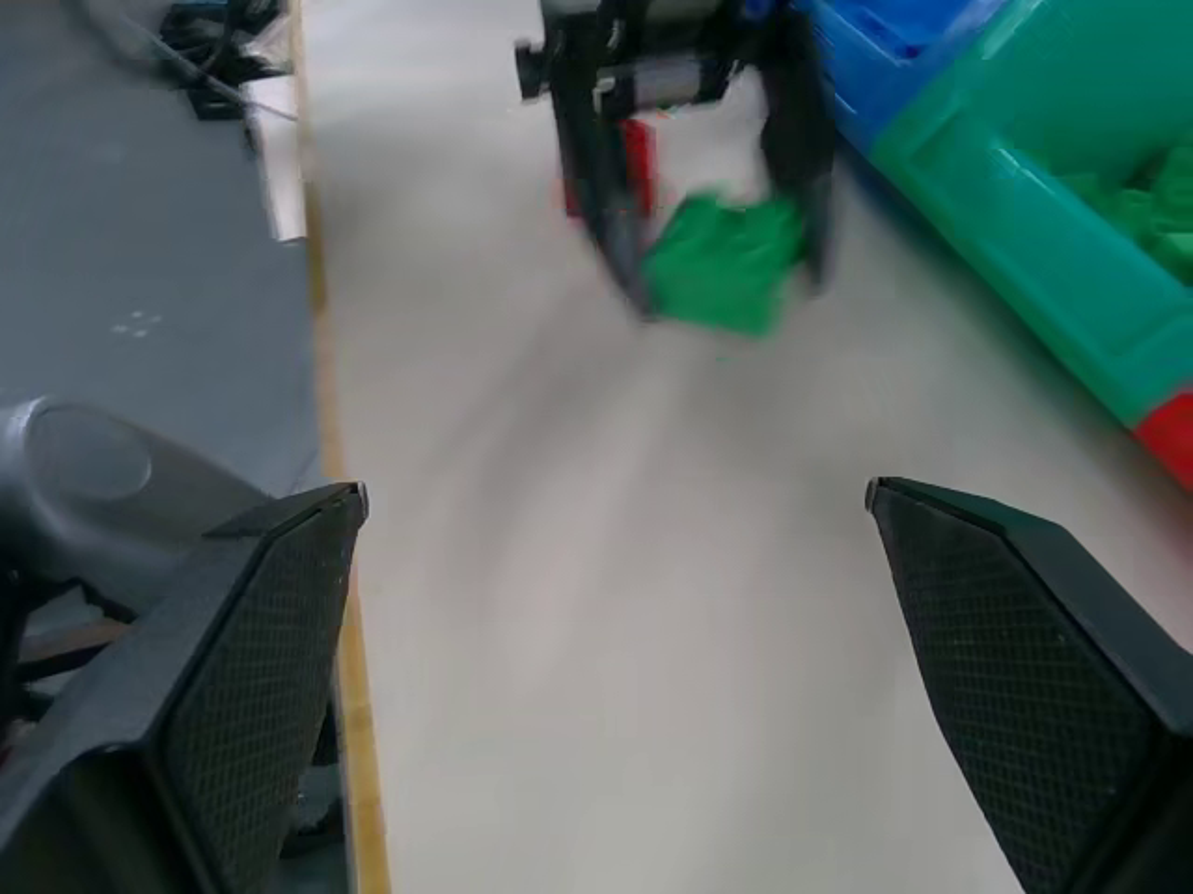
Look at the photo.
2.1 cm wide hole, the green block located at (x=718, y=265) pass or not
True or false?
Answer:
false
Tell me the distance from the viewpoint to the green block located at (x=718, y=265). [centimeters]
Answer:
about 19.2 cm
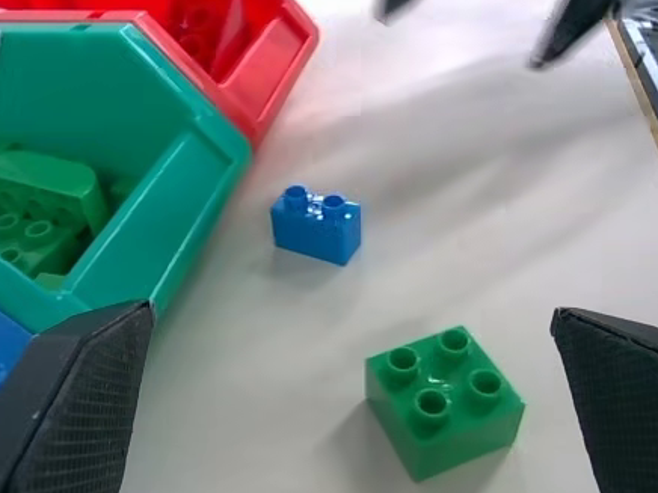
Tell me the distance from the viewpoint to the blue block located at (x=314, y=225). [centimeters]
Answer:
about 23.2 cm
